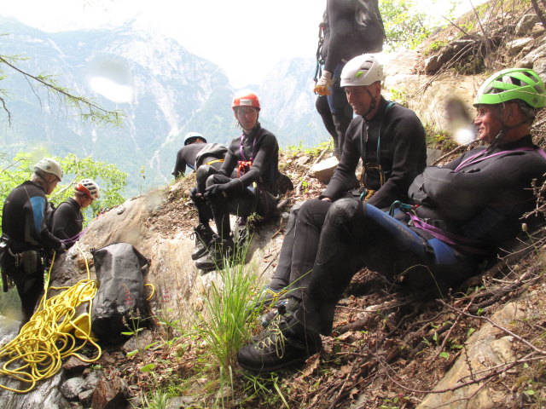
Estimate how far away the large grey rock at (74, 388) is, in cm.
359.2
